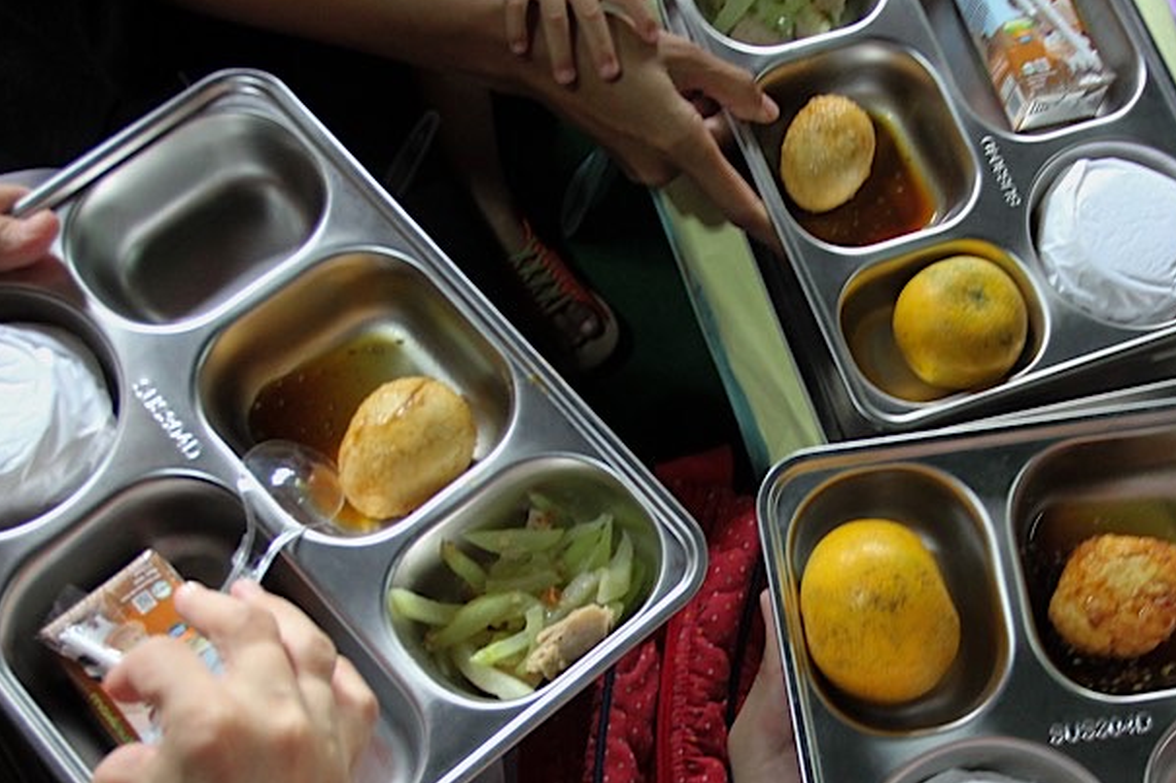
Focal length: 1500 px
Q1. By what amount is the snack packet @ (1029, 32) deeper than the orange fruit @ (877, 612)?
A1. 0.133 m

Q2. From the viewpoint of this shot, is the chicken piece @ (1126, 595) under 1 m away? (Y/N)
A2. Y

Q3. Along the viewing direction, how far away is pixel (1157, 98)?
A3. 0.690 m

